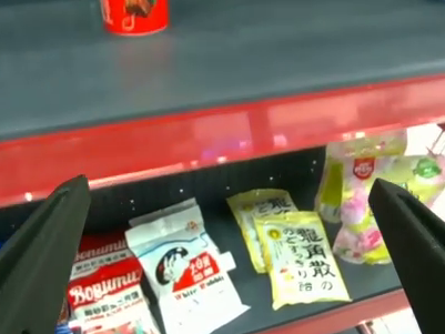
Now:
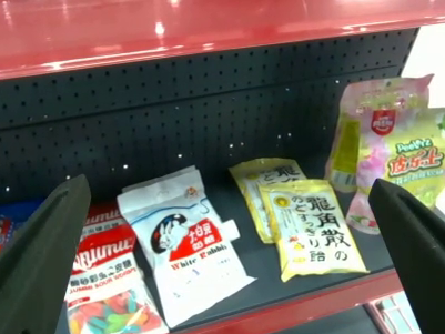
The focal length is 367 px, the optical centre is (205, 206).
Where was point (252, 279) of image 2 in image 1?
[247, 307]
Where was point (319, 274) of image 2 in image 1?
[306, 303]
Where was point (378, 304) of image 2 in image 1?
[369, 322]
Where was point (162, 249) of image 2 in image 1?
[166, 280]
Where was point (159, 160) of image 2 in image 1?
[162, 194]
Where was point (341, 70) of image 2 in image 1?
hidden
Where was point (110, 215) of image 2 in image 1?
[118, 246]
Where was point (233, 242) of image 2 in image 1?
[230, 273]
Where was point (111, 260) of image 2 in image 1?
[121, 291]
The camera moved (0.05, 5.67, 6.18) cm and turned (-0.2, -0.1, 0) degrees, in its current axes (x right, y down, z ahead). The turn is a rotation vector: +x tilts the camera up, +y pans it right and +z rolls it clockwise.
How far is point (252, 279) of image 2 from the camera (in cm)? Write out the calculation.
In image 1: (247, 307)
Lens distortion: small
Without the rotation = (247, 307) rotated by (0.2, 0.1, 0) degrees = (248, 306)
Parallax in y = 306 - 279 = 27 px
Pixels from centre = 306 - 206 = 100 px
Depth = (focal length * move down - pixels from centre * move ahead) / parallax = (367 * 5.67 - 100 * 6.18) / 27 = (2080.89 - 618) / 27 = 1462.89 / 27 = 54.2 cm
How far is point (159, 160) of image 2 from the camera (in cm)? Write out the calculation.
In image 1: (162, 194)
Lens distortion: small
Without the rotation = (162, 194) rotated by (0.2, 0.1, 0) degrees = (163, 193)
Parallax in y = 193 - 160 = 33 px
Pixels from centre = 193 - 206 = -13 px
Depth = (focal length * move down - pixels from centre * move ahead) / parallax = (367 * 5.67 - (-13) * 6.18) / 33 = (2080.89 - (-80.34)) / 33 = 2161.23 / 33 = 65.5 cm
